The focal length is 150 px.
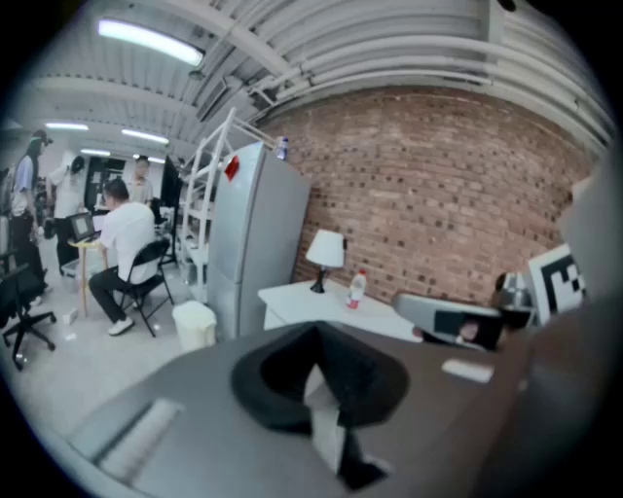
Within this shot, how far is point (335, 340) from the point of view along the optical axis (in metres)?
0.08

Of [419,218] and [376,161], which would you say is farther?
[376,161]

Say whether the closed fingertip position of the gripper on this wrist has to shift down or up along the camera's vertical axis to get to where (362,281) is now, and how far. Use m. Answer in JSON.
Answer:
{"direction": "down", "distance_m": 0.098}

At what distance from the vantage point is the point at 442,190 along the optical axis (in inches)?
27.44

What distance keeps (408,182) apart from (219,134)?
5.761 ft

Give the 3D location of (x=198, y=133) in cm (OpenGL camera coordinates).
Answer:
(-273.0, 276.9, -245.1)

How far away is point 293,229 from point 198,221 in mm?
2772

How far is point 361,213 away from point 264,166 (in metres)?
0.70

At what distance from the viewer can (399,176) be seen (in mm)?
841

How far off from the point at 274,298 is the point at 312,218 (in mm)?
756

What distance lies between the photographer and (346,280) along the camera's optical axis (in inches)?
41.50

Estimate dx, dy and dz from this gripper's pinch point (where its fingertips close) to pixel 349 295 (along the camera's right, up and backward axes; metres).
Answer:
(0.171, -0.166, -0.554)

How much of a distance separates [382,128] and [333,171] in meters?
0.52

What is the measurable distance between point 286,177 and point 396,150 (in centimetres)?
79.7

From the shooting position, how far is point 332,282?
1.06m

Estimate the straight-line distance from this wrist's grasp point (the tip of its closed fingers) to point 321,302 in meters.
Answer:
0.66

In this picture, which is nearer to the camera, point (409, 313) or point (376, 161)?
point (409, 313)

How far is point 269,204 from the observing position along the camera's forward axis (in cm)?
87.5

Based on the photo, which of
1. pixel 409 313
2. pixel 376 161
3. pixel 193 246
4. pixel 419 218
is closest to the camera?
pixel 409 313

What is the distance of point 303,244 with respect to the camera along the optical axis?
127.1cm

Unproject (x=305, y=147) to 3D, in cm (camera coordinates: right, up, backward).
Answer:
(-6.6, 99.7, -127.6)

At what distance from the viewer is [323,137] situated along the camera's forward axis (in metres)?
1.16

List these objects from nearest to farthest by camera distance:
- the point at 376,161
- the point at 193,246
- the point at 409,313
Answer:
1. the point at 409,313
2. the point at 376,161
3. the point at 193,246

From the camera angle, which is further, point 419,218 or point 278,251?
point 278,251

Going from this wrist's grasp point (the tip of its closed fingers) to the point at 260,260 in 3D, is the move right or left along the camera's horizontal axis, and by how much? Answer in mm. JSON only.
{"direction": "left", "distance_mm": 347}

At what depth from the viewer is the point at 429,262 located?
2.474ft

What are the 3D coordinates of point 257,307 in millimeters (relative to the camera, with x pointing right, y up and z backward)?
(-407, -444, -1021)
